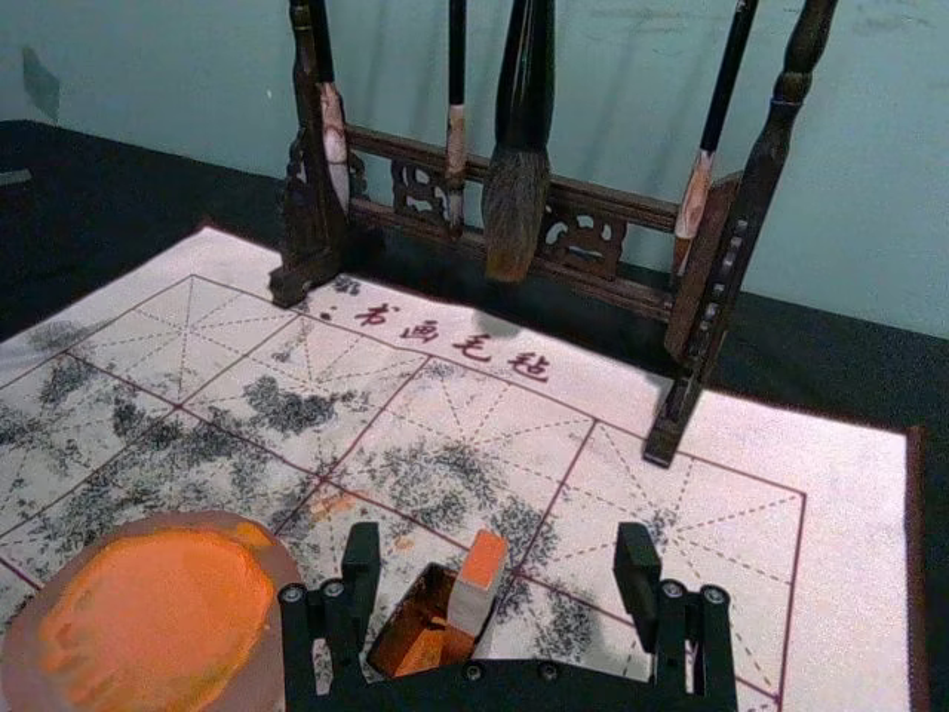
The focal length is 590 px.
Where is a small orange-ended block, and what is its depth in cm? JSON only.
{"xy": [479, 577], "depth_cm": 15.2}
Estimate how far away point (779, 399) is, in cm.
31.2
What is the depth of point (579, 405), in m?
0.309
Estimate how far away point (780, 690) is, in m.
0.203
